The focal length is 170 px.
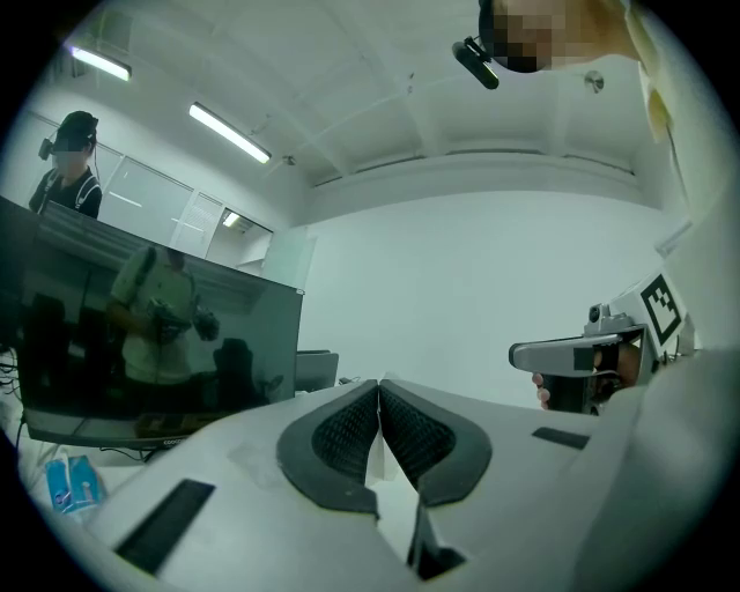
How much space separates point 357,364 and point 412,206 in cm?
174.8

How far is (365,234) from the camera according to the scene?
1.991 meters

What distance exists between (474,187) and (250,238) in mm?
3293

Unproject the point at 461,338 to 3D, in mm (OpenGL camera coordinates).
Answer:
(673, -325, -1206)

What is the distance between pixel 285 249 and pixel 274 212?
2.387ft

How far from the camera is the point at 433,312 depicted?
1.372 metres

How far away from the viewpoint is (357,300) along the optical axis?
1791 mm

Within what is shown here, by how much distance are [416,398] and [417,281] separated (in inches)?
58.70

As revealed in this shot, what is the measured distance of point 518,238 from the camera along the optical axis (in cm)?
114.5

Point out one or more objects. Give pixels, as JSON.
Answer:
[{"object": "thin white tissue", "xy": [372, 457]}]

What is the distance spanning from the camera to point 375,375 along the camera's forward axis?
1474 millimetres

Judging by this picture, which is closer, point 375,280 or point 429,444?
point 429,444

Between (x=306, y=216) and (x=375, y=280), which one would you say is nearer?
(x=375, y=280)

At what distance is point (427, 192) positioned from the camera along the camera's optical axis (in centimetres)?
191.6

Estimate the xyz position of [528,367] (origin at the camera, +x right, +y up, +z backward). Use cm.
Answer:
(14.8, -6.8, -12.4)

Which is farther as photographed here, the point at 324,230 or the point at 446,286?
the point at 324,230

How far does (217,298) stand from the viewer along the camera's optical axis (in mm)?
276

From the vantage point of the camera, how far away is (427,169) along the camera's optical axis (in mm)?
2021
